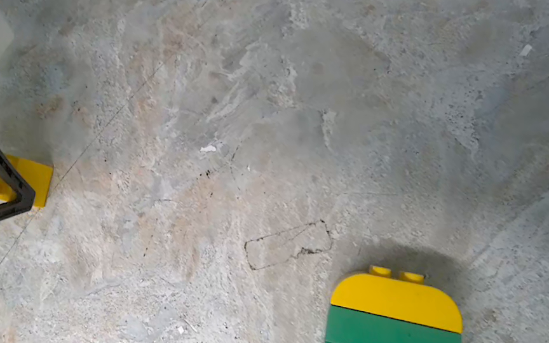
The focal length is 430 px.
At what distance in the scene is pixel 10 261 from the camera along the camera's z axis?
0.306 metres

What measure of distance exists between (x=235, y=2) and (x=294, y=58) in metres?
0.060

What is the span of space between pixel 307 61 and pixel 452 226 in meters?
0.131

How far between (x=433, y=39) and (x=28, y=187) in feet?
0.936

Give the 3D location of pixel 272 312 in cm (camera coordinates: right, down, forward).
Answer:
(-0.3, 8.6, 28.4)

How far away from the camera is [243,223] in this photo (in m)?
0.295

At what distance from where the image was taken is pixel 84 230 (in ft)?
1.000

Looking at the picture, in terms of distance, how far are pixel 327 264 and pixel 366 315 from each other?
0.147 feet

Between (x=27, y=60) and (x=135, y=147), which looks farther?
(x=27, y=60)

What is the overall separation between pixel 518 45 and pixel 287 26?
0.134 m

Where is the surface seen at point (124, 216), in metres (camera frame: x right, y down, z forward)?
(-0.111, 0.031, 0.304)

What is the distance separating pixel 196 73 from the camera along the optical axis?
12.53 inches

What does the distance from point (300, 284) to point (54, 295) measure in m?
0.185

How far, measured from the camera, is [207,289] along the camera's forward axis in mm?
289

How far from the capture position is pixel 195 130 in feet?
1.019

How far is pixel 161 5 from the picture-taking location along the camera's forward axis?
1.085 ft

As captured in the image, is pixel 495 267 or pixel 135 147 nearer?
pixel 495 267

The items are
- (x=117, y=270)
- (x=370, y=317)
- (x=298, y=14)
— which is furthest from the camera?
(x=298, y=14)

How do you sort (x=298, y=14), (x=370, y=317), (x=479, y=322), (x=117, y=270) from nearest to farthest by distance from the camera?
(x=370, y=317) < (x=479, y=322) < (x=117, y=270) < (x=298, y=14)

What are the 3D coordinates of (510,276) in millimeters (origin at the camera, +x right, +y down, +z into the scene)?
(127, 57, 278)

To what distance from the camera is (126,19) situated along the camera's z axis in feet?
1.090

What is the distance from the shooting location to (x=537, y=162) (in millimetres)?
288
